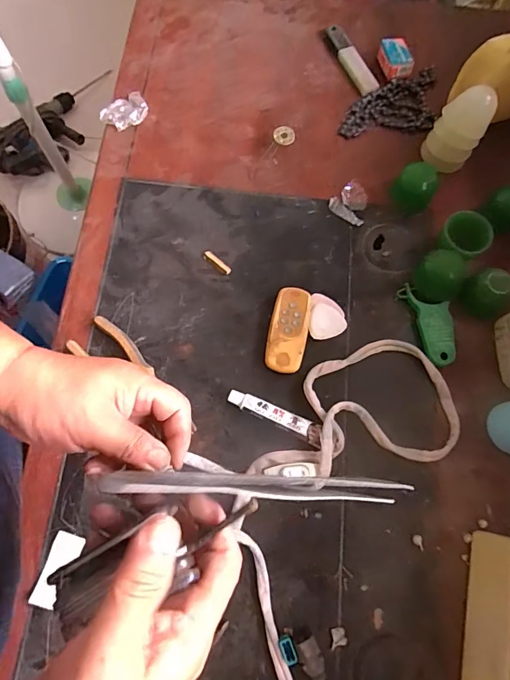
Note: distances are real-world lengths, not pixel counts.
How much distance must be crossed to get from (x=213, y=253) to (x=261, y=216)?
0.084 m

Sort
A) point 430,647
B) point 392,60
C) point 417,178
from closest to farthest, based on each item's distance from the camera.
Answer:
1. point 430,647
2. point 417,178
3. point 392,60

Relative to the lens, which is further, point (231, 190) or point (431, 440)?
point (231, 190)

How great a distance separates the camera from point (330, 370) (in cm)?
48.6

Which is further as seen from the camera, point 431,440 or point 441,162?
point 441,162

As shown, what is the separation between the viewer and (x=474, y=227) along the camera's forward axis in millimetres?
487

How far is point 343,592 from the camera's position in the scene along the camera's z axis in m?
0.428

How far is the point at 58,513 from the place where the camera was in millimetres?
440

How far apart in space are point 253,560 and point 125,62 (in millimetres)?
671

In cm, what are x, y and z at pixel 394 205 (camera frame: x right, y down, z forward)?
(18.2, -17.5, 54.4)

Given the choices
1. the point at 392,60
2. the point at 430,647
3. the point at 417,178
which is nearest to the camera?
the point at 430,647

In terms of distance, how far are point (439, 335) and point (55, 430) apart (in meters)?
0.412

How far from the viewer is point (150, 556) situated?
0.193 metres

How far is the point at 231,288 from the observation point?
0.512m

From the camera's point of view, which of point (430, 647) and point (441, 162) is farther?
point (441, 162)

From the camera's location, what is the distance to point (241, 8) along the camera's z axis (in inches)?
24.85

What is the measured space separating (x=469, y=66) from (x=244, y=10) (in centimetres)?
34.4

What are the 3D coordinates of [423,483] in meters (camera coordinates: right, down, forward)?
(0.184, 0.156, 0.456)

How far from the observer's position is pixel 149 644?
19.8cm

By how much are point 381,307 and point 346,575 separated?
303 mm

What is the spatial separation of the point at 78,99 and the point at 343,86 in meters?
1.166

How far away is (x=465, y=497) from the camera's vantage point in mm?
454

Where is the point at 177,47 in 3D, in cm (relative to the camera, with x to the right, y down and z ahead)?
(-11.2, -42.0, 59.8)
